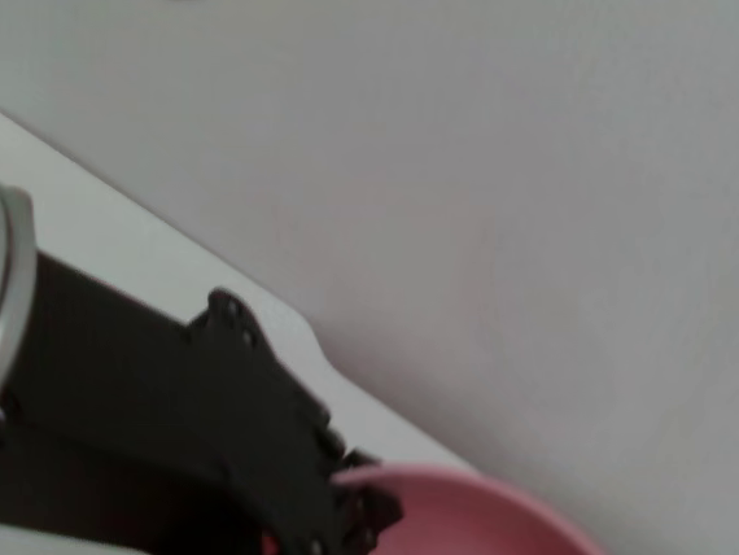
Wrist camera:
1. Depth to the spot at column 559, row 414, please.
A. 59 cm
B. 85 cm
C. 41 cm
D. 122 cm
C
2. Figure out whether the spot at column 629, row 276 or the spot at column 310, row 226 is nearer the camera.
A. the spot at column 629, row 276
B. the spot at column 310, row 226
A
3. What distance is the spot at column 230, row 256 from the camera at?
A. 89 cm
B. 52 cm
B
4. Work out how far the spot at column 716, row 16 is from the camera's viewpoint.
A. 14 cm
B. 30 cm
B
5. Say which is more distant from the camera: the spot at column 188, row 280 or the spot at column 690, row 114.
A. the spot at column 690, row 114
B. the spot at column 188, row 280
B
